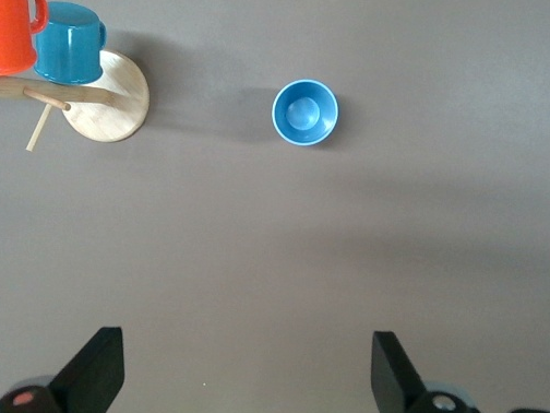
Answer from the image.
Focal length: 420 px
Question: What's the distance to the point at (236, 364) from the camera position, in centimeters? Round it.
Answer: ~70 cm

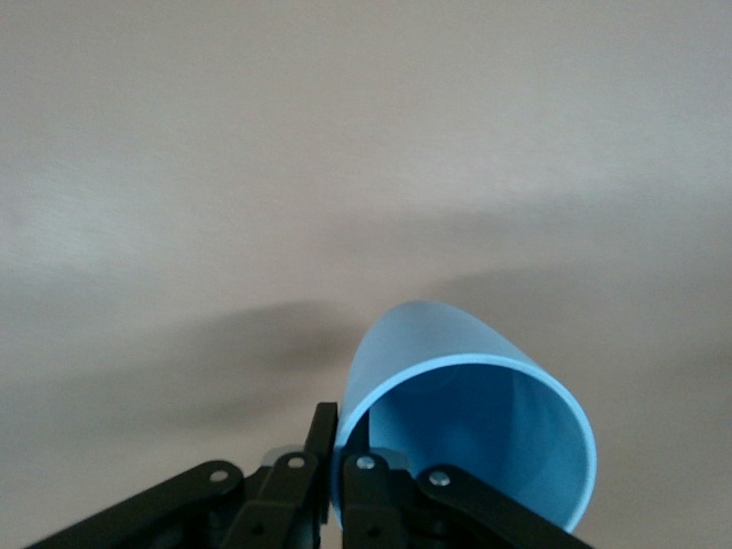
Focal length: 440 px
Question: What's the distance to the point at (507, 252) from the camera position, in centimeters? Round it.
Answer: ~33 cm

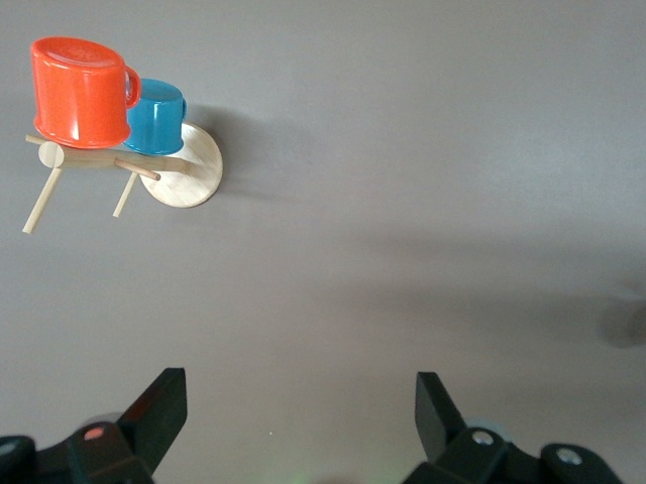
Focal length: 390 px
Question: What's the distance to the point at (541, 49) from the camera position, in centimeters? Round it.
Answer: ~58 cm

